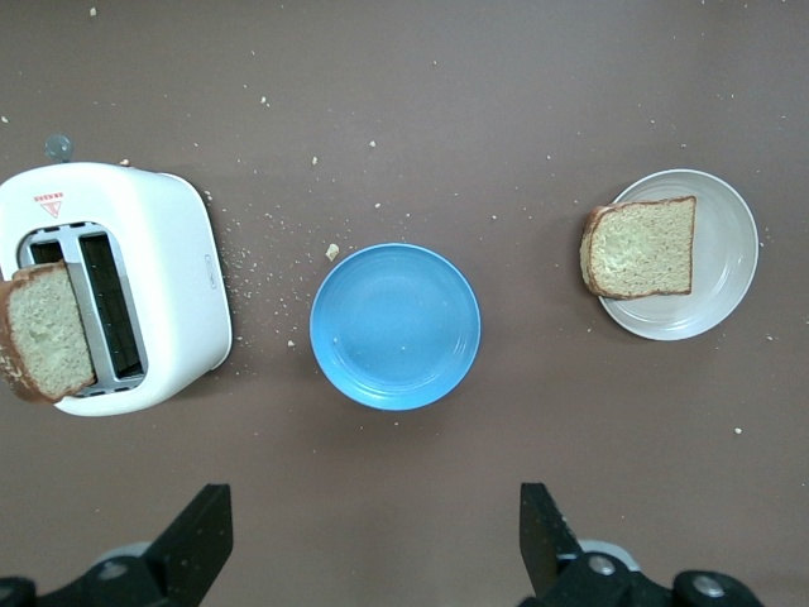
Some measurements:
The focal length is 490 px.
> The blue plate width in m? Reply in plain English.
I'd estimate 0.198 metres.
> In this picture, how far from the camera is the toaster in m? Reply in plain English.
0.411 metres, roughly.
